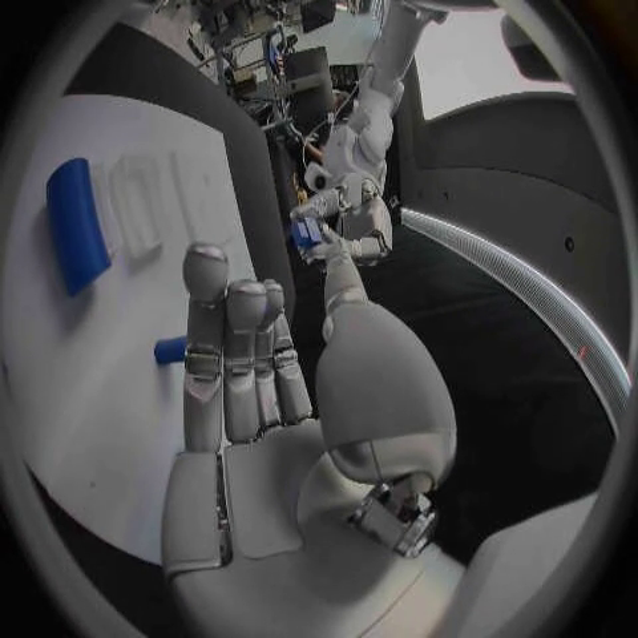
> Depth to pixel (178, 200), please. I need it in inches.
5.9 in.
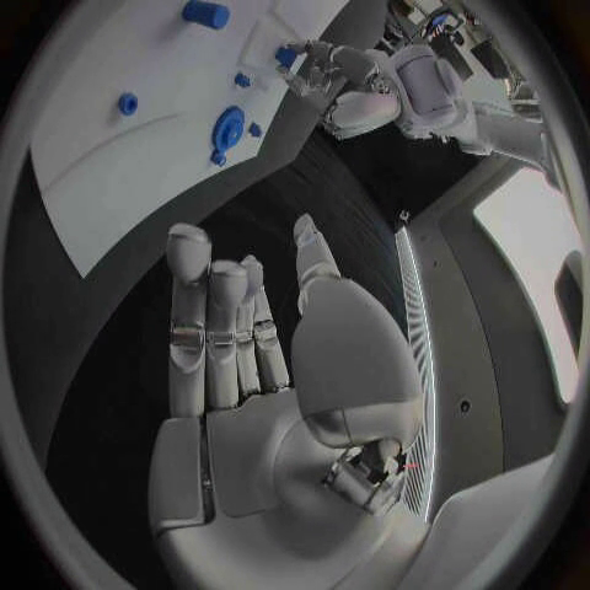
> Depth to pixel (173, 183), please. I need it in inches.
7.1 in.
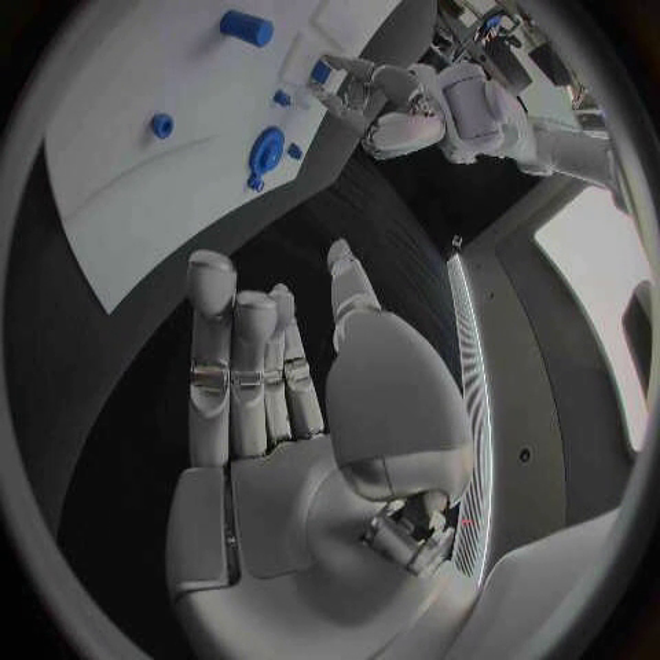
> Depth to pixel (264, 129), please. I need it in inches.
7.2 in.
